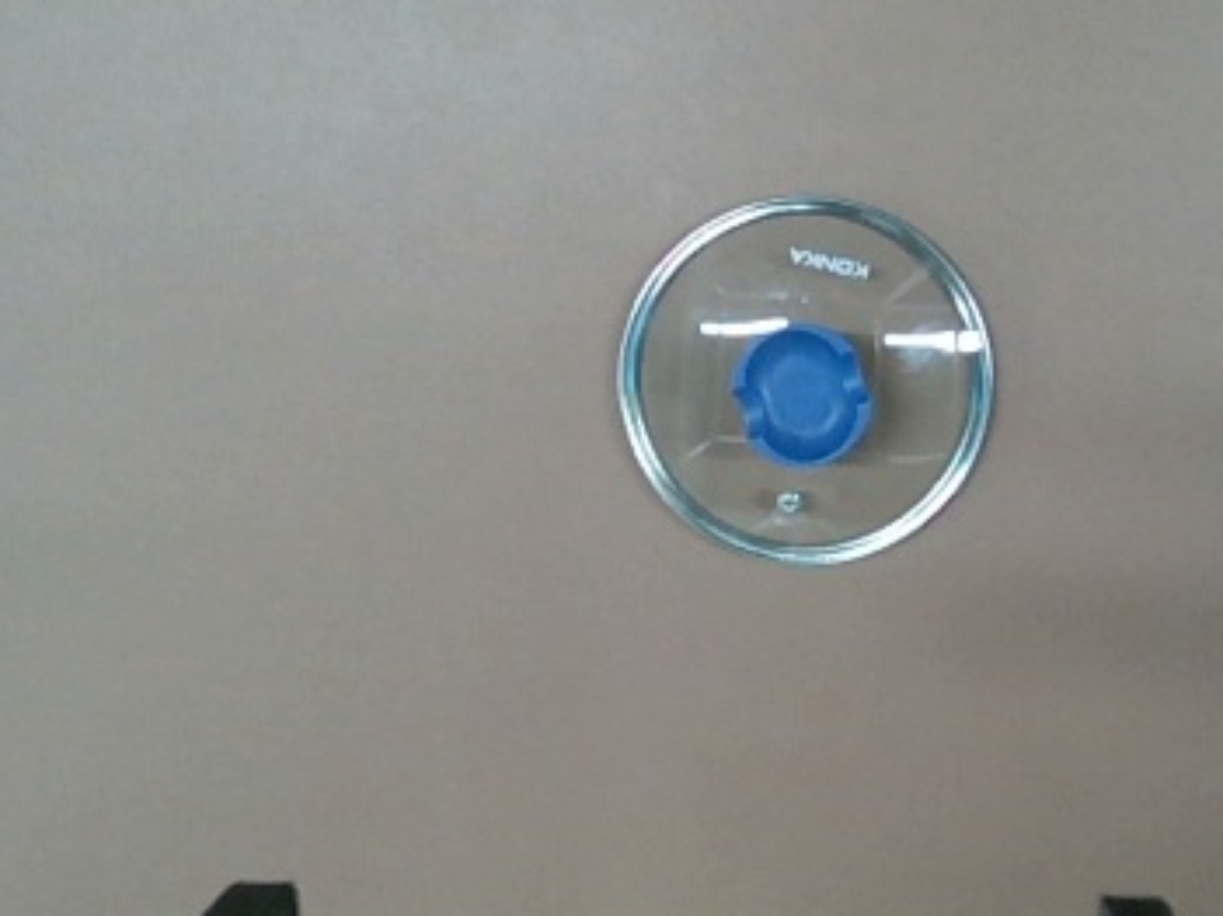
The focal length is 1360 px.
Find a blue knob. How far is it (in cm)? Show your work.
Location: (799, 388)
Endpoints: (781, 332), (824, 461)
Size in pixels = sqrt((824 - 781)^2 + (461 - 332)^2) = 136 px
Physical size: about 5.8 cm
Depth = focal length * physical size / size in pixels = 1360 * 5.8 / 136 = 58.0 cm
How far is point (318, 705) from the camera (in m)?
0.674
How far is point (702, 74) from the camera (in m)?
0.611
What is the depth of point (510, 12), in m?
0.608
